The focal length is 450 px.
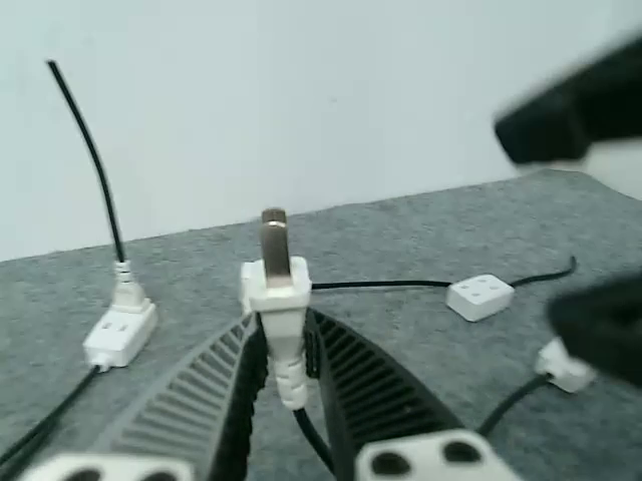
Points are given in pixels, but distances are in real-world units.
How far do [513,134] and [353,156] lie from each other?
44.3 cm

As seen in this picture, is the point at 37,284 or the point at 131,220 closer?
the point at 37,284

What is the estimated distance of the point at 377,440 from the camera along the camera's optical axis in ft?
0.26

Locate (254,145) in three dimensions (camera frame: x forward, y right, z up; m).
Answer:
(0.466, -0.067, 0.099)

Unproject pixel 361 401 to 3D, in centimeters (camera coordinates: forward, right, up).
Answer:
(8.8, 0.8, -3.1)

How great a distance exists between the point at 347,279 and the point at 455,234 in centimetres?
16.4

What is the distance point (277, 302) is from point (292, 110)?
389mm

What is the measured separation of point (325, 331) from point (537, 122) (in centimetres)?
6.6

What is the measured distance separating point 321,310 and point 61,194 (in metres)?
0.25

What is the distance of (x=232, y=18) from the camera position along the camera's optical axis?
0.40 m

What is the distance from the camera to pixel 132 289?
1.015 feet

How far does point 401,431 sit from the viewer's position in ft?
0.26

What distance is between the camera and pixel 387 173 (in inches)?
22.25

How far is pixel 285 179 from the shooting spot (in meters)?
0.50

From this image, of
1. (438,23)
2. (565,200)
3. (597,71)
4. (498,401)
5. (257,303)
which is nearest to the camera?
(597,71)

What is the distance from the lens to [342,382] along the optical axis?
0.307 feet

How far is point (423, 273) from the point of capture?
42.7 centimetres

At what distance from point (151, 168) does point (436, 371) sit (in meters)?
0.31

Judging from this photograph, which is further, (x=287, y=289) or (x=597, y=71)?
(x=287, y=289)

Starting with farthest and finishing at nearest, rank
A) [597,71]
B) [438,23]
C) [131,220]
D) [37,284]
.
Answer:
[438,23] > [131,220] > [37,284] > [597,71]

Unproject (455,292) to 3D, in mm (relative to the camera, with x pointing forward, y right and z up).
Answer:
(368, 111, -41)

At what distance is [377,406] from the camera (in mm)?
87

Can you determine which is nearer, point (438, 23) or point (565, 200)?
point (438, 23)
